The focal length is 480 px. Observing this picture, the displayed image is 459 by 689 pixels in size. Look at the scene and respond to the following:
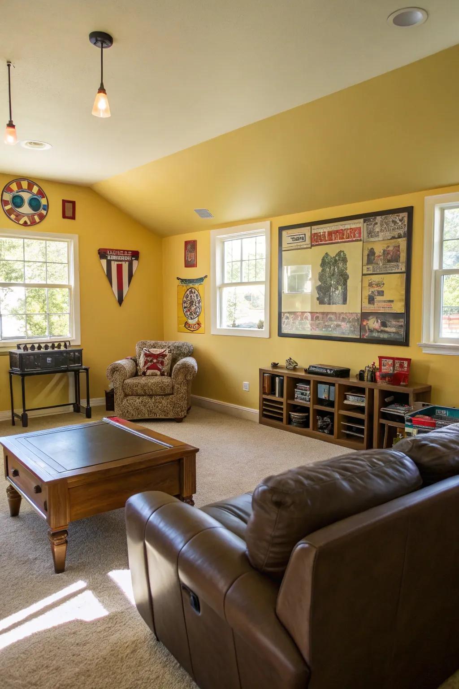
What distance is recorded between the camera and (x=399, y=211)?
400 centimetres

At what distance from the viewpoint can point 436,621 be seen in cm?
145

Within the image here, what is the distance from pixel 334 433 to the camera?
4340 mm

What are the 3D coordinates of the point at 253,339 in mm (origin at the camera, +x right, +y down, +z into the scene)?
(276, -53, 5391)

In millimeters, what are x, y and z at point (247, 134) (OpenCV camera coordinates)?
(148, -1748, 3977)

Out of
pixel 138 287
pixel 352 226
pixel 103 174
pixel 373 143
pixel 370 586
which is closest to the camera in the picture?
pixel 370 586

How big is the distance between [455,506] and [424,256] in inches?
114

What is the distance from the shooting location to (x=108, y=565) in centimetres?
240

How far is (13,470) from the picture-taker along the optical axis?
109 inches

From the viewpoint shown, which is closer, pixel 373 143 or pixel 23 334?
pixel 373 143

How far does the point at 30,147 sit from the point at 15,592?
12.5 feet

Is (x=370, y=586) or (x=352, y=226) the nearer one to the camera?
(x=370, y=586)

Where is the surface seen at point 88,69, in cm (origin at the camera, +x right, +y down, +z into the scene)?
(-86, -169, 293)

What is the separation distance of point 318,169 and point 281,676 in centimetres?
381

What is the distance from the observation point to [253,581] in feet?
4.03

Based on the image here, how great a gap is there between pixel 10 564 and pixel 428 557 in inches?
81.4

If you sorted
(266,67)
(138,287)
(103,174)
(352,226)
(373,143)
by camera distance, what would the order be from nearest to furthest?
(266,67), (373,143), (352,226), (103,174), (138,287)

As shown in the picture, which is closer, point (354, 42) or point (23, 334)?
point (354, 42)

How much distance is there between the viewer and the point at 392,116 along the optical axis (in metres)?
3.27

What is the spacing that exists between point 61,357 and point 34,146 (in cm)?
218

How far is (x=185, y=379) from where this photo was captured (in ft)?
17.0

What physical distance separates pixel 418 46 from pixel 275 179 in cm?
190

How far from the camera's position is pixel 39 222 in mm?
5523
